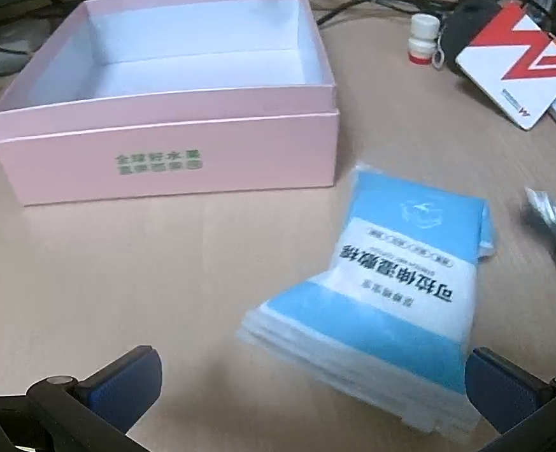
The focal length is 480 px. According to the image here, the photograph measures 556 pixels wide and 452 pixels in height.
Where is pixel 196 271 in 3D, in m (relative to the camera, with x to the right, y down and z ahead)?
(-0.041, 0.023, 0.238)

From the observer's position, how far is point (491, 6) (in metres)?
0.35

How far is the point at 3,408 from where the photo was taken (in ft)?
0.28

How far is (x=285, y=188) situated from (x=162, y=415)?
0.490 ft

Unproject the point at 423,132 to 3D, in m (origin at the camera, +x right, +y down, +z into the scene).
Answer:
(0.103, -0.067, 0.324)

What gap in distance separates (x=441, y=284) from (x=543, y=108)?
0.24 metres

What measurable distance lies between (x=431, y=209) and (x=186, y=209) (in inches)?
5.40

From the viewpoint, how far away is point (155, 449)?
17.3 centimetres

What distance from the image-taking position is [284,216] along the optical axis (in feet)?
0.87

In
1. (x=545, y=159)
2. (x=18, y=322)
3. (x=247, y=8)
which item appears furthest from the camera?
(x=247, y=8)

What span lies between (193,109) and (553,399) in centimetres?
20.8

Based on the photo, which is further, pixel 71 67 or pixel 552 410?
pixel 71 67

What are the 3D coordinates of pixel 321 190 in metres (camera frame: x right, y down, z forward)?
(0.026, -0.021, 0.279)

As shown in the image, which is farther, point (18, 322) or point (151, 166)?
point (151, 166)

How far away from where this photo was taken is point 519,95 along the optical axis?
32.7 centimetres

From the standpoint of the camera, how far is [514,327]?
0.21 metres

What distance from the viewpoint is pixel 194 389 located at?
0.19 metres

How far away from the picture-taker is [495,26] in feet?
1.07

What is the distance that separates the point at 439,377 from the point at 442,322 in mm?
21

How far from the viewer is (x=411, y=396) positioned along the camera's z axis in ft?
0.52

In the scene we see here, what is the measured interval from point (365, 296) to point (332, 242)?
3.09 inches

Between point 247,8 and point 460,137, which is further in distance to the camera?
point 247,8

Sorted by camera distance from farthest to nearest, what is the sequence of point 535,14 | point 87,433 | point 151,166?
point 535,14, point 151,166, point 87,433
